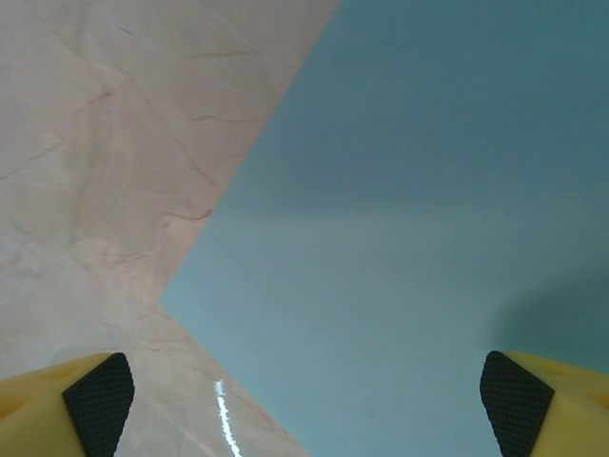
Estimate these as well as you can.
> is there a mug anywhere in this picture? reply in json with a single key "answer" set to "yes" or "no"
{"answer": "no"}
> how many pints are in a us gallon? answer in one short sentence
there are 8 pints in a us gallon.
> vertical gripper-frame offset to the sheet near (418, 238) in millimeters? Answer in a sentence.
Go 27 mm up.
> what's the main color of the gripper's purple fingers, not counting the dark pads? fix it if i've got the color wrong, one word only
yellow
> Measured only along the gripper's pointing direction, how far away from the fingertips is the sheet near (418, 238) in millimeters? Tell me briefly.
Approximately 20 mm.
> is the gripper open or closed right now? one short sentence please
the gripper is open, with its two fingers spread wide apart.
